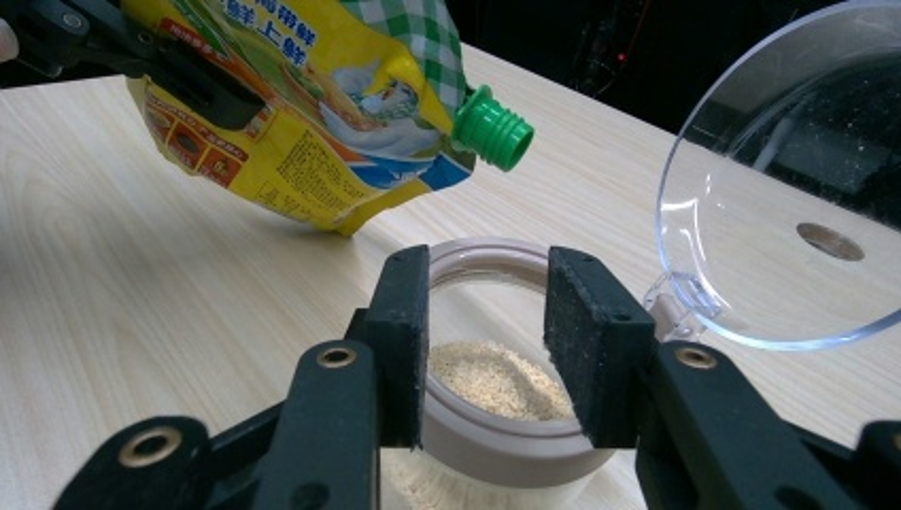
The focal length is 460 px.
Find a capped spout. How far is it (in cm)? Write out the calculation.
Location: (489, 128)
Opposite edges: (460, 111), (526, 150)
Apparent size = √((526 - 460)² + (150 - 111)²) = 77 px
Actual size ≈ 2.9 cm
Depth = focal length × actual size / apparent size = 460 × 2.9 / 77 = 17.3 cm
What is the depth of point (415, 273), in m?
0.091
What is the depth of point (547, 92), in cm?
56.2
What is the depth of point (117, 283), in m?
0.242
